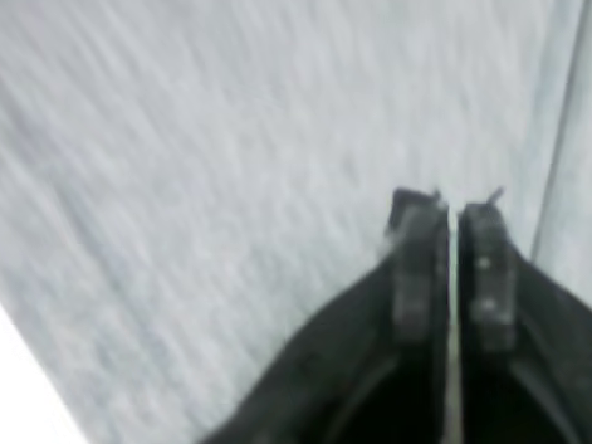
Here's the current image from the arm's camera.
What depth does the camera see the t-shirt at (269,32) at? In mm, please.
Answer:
Close to 176 millimetres.
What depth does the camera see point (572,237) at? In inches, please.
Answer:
Maybe 7.2 inches.
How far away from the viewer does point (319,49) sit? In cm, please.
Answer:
17.7 centimetres.
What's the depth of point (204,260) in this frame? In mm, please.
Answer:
177 millimetres.
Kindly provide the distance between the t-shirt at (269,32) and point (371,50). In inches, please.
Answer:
~1.0 inches
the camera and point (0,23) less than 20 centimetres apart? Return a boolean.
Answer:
True
